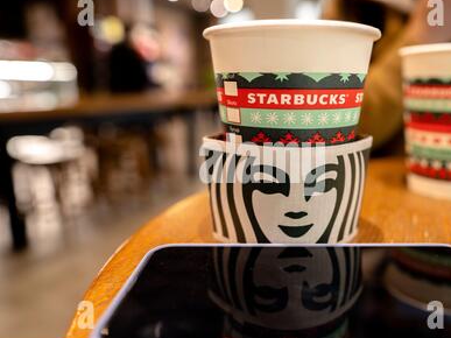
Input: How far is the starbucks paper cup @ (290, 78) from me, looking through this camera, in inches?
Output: 11.5 in.
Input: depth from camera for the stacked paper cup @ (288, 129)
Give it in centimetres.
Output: 30.0 cm.
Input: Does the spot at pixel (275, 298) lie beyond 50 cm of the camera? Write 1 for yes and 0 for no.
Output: 0
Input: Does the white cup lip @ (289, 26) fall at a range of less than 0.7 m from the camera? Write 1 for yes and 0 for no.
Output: 1
